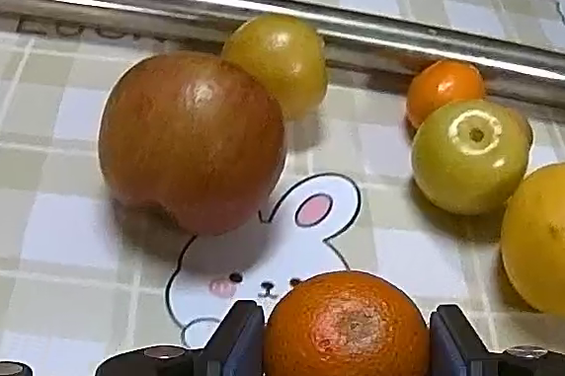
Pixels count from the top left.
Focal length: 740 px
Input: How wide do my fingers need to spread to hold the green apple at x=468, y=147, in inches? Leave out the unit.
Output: 1.8
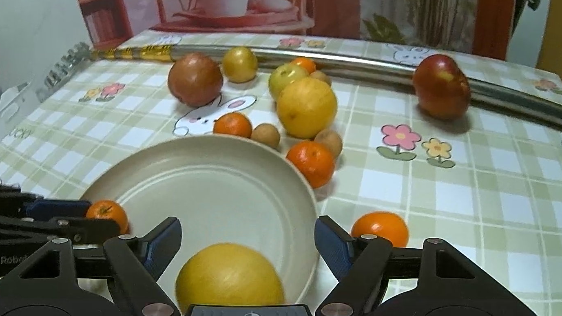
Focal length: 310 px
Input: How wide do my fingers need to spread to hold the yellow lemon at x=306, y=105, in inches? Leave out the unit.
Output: 2.2
